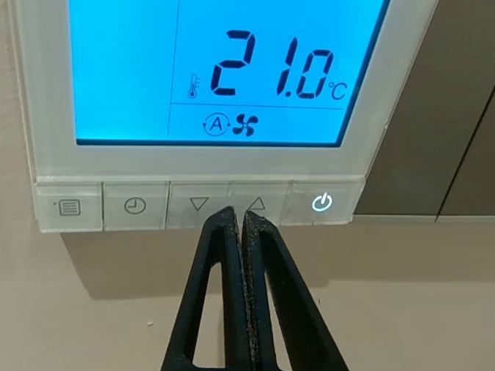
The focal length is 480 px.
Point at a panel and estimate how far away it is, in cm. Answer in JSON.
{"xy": [46, 80], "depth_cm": 9.6}
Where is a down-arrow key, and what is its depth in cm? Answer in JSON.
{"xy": [199, 204], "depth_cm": 12.2}
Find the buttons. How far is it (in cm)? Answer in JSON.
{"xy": [135, 206], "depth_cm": 11.9}
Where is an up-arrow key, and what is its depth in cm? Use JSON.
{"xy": [258, 204], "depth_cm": 12.5}
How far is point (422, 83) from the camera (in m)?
0.115
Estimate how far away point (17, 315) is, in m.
0.160
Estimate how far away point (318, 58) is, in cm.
10.4
